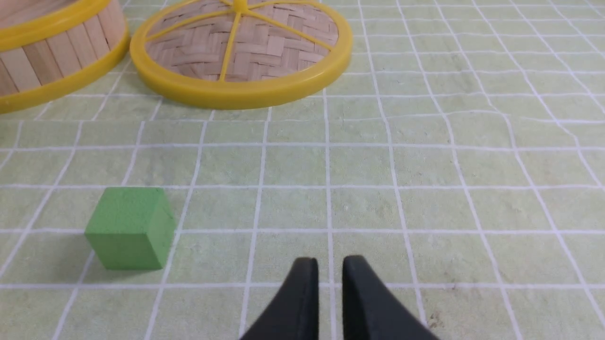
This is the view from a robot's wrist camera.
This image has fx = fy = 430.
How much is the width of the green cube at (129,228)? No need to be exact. 5 cm
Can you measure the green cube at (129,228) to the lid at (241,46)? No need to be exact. 22 cm
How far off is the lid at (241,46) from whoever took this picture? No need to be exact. 39 cm
